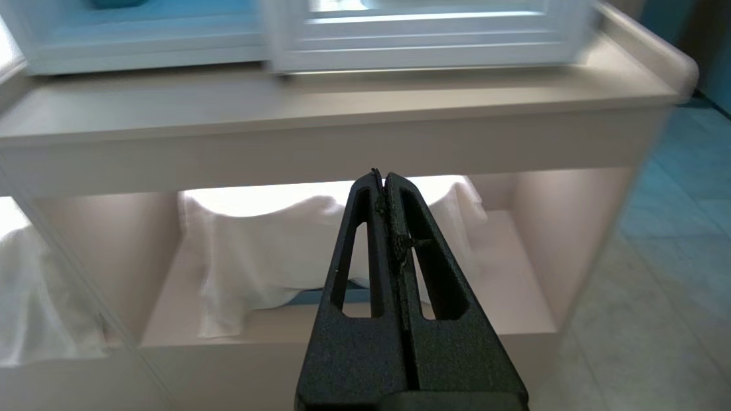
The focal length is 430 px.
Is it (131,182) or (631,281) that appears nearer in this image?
(131,182)

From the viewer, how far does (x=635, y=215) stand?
1611 millimetres

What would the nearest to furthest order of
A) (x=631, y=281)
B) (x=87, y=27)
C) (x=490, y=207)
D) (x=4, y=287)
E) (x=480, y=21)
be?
(x=480, y=21) → (x=87, y=27) → (x=4, y=287) → (x=490, y=207) → (x=631, y=281)

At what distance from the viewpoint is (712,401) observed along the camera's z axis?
1.161m

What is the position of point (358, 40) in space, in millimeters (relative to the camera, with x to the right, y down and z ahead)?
(-9, -195, 512)

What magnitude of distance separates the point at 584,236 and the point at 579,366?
0.701m

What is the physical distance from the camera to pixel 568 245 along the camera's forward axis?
0.770 m

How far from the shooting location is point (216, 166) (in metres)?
0.537

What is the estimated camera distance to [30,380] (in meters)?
0.900

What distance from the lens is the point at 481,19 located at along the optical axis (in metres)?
0.498

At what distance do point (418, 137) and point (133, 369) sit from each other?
2.602 ft

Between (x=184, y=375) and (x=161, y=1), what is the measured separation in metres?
0.736

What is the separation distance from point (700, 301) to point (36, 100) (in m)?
1.744

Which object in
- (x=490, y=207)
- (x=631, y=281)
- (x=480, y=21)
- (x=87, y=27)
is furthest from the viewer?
(x=631, y=281)

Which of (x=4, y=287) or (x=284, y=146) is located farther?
(x=4, y=287)

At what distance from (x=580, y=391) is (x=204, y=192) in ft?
3.601

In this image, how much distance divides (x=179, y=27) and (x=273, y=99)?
18.9 centimetres

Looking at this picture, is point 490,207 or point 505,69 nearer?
point 505,69

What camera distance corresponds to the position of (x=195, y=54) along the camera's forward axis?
0.573 m

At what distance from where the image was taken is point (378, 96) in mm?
518

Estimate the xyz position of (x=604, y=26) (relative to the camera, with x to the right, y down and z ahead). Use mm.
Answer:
(332, -248, 612)

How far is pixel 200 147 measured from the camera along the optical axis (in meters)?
0.514

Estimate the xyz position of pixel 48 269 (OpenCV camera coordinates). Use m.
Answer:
(-0.606, 0.123, 0.791)
